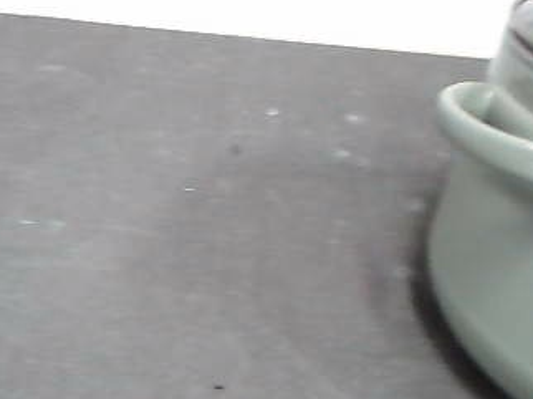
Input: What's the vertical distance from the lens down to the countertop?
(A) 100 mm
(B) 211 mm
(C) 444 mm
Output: B
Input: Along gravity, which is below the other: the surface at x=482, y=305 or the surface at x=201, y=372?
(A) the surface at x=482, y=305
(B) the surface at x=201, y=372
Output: B
